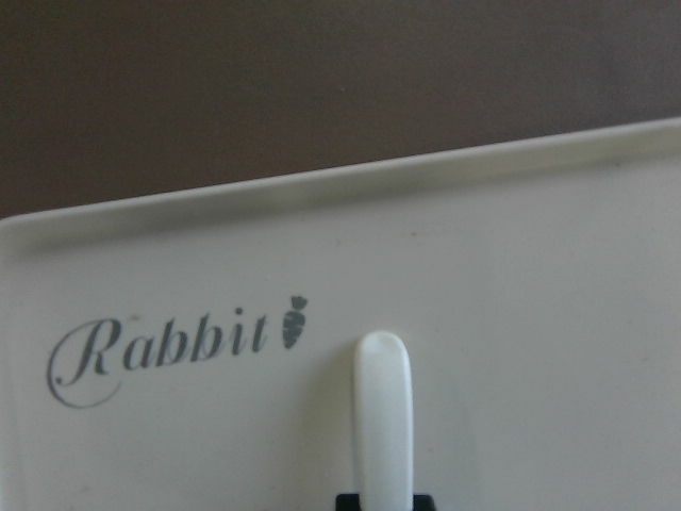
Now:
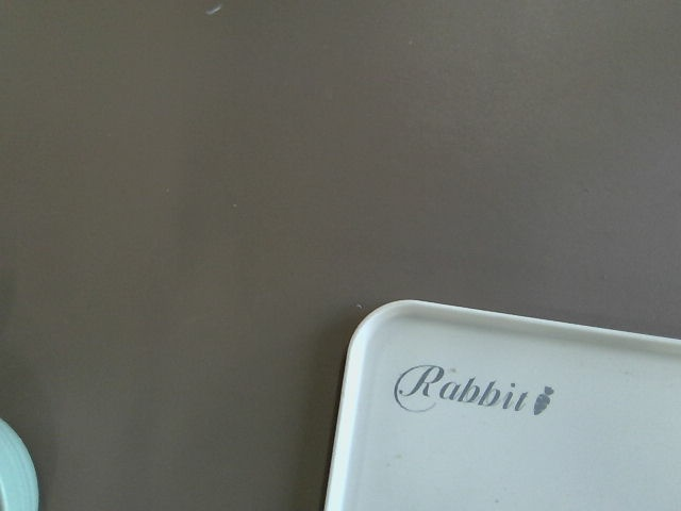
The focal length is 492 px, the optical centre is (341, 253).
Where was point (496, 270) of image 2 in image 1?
[165, 132]
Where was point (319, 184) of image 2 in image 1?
out of view
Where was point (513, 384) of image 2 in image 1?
[239, 310]
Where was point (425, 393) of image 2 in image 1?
[99, 370]
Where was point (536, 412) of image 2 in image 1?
[289, 344]
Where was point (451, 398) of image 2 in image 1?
[145, 365]
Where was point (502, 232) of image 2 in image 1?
[158, 67]
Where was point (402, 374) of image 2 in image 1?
[53, 350]
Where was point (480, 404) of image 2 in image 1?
[194, 359]
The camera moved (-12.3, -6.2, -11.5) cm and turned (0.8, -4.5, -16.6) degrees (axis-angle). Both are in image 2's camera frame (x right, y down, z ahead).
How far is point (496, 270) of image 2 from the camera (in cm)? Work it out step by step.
Match in image 1: (165, 132)
Lens distortion: small
Corrected for the turn = (165, 132) rotated by (-0.8, 4.5, 16.6) degrees = (247, 103)
Parallax in x = 247 - 496 = -249 px
Pixels from centre = 247 - 341 = -94 px
Depth = (focal length * move right - pixels from centre * move ahead) / parallax = (492 * (-12.3) - (-94) * (-11.5)) / (-249) = (-6051.6 - 1081) / (-249) = -7132.6 / (-249) = 28.6 cm
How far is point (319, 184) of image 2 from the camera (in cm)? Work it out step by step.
Match in image 1: out of view, so can't triangulate
Estimated depth ≈ 29.7 cm
